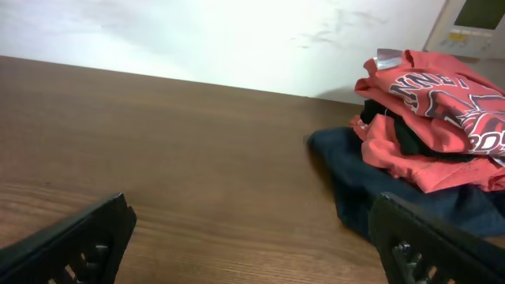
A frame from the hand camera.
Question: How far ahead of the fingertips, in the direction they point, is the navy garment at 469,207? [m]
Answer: 0.161 m

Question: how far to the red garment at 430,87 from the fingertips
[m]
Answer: 0.297 m

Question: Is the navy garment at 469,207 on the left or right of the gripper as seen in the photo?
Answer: Right

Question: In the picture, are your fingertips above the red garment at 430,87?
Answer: No

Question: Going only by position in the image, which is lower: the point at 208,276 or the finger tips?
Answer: The point at 208,276

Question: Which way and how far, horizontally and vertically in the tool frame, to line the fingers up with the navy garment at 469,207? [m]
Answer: Right by 0.248 m / down by 0.118 m

